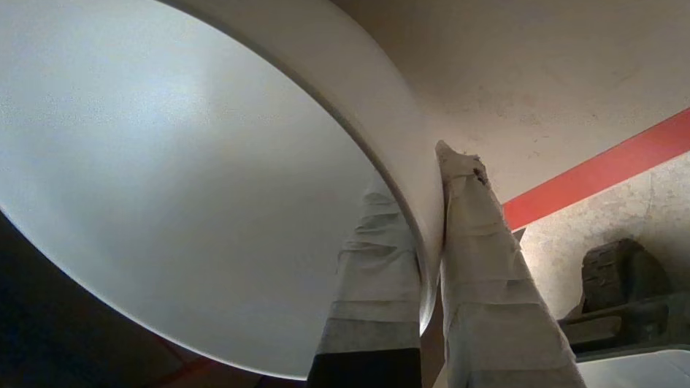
Question: In three-dimensional space, how far apart are pixel (x=599, y=77) and pixel (x=564, y=109) (millimetres)? Tell me briefly.
Answer: That's roughly 30 mm.

Question: what is distance between pixel (x=624, y=195) and pixel (x=688, y=260)
Measure in millimetres. Tell me briefly.
Answer: It's about 135 mm.

Question: Of pixel (x=624, y=195) and pixel (x=564, y=109), which has the smaller depth? Tell me briefly.
Answer: Pixel (x=564, y=109), by the look of it.

Question: How long would a straight line from pixel (x=631, y=191) to pixel (x=569, y=67) be (millimetres)? Tell me briefly.
Answer: It comes to 438 mm.

Question: Could you estimate how far pixel (x=569, y=67) is from the camera (millimetres)? Tell me briefly.
Answer: Around 302 mm.

